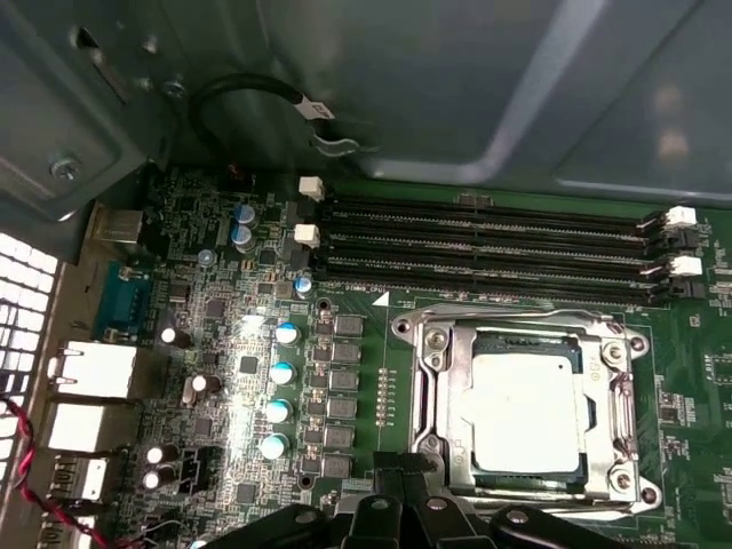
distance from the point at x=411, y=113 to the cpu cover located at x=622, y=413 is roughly 135 millimetres
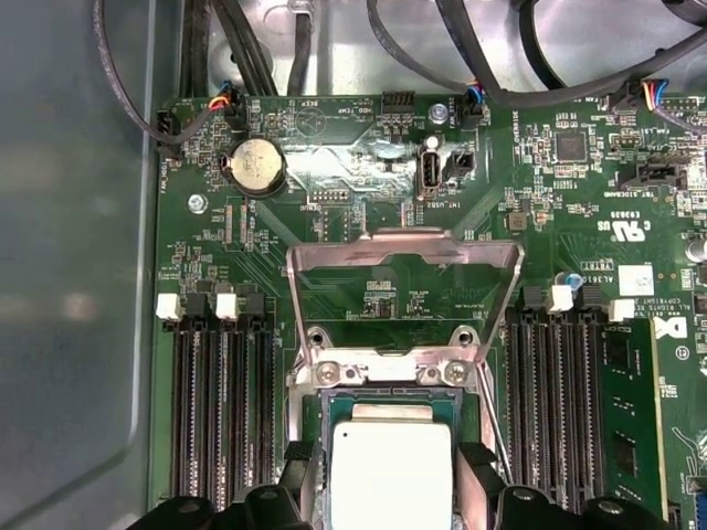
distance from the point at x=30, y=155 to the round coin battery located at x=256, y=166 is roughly 73 millimetres
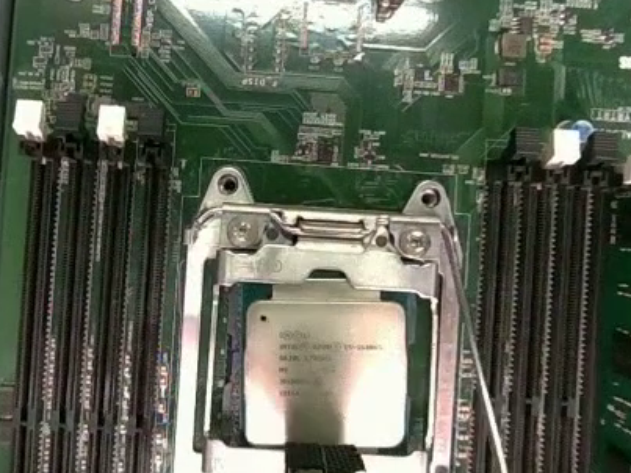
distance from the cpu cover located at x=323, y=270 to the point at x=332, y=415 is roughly 38 millimetres
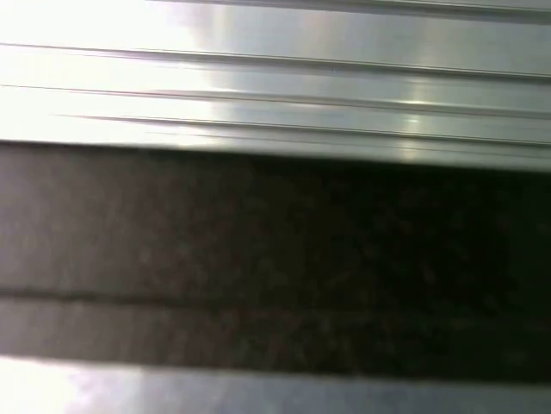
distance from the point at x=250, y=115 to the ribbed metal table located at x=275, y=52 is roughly 39 millimetres
